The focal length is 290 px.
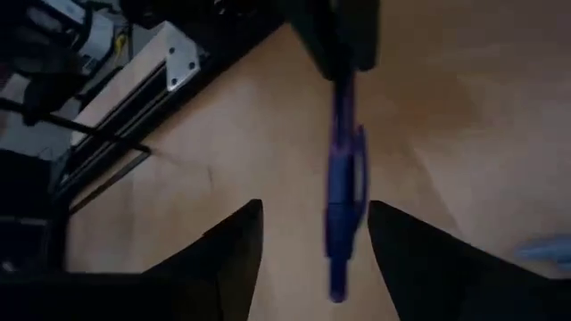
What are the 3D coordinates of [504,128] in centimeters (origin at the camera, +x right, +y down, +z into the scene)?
(12.7, -2.0, 16.7)

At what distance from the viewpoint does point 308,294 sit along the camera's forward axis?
0.661 ft

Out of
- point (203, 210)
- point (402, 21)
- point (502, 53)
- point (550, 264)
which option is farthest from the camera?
point (203, 210)

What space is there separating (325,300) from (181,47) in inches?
12.63

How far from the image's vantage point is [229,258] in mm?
64

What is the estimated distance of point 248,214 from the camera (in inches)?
3.54

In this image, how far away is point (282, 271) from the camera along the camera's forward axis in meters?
0.218

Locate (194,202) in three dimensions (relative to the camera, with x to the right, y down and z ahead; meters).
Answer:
(-0.095, 0.041, 0.296)

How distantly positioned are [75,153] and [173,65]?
249mm

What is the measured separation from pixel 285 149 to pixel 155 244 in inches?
7.23

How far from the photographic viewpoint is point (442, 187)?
0.176 metres

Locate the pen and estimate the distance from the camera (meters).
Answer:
(343, 191), 0.111 meters

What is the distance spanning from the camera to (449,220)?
0.551 ft

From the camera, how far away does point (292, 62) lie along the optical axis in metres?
0.281

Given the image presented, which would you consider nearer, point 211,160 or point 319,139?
point 319,139

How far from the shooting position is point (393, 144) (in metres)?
0.201

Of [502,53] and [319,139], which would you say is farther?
[319,139]

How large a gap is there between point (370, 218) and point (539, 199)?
112 millimetres
